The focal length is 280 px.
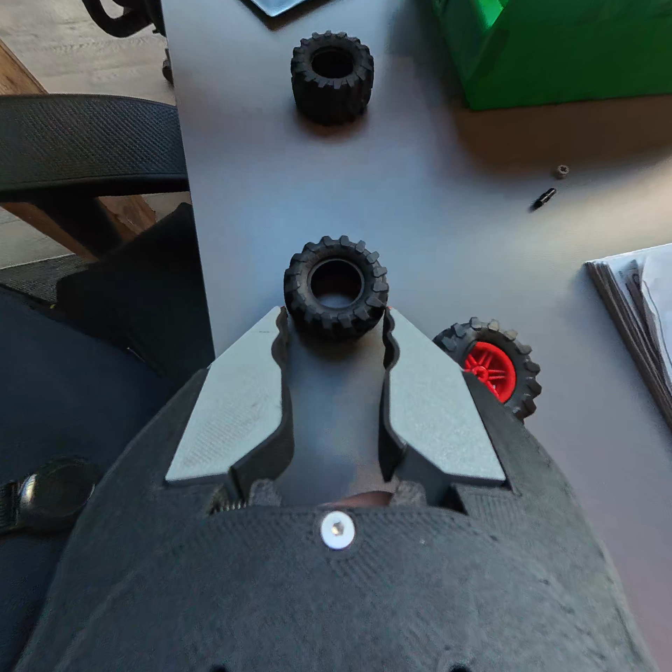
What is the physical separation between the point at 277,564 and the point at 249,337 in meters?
0.076

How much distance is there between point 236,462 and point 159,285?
28.2 centimetres

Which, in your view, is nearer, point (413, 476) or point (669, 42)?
point (413, 476)

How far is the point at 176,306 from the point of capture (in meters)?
0.280

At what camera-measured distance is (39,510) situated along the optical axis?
127 millimetres

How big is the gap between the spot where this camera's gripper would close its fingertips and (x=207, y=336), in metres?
0.178

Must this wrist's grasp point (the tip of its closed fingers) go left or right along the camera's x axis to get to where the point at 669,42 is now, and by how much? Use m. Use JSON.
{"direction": "right", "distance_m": 0.211}

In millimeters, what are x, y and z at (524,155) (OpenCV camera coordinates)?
(135, -130, 202)

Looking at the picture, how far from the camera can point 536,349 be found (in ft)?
0.541

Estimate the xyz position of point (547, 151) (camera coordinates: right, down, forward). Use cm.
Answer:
(15.3, -13.3, 20.4)

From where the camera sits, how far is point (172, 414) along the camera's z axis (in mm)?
76

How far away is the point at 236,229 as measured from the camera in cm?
17.7

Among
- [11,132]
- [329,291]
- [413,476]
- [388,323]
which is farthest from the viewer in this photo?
[11,132]

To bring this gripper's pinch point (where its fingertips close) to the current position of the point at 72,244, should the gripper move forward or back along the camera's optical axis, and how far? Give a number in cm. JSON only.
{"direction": "forward", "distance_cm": 61.1}

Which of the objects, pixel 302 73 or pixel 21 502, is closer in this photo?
pixel 21 502

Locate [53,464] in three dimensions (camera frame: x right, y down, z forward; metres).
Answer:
(-0.143, 0.065, 0.143)

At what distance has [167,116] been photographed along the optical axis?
236 millimetres

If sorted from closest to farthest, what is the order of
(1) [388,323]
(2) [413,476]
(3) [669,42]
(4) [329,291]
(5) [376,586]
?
(5) [376,586] → (2) [413,476] → (1) [388,323] → (4) [329,291] → (3) [669,42]

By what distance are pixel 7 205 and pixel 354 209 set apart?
0.871 metres

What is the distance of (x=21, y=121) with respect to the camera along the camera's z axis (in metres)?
0.222

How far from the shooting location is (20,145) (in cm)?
21.7

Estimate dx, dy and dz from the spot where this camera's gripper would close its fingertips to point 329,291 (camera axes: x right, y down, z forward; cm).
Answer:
(-0.3, -1.1, 0.3)

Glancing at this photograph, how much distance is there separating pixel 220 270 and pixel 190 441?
4.89 inches

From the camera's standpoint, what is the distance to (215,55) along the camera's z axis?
0.214 meters

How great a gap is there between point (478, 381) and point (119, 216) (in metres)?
0.968

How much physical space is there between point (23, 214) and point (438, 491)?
3.279 feet

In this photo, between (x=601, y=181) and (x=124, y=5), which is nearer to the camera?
(x=601, y=181)
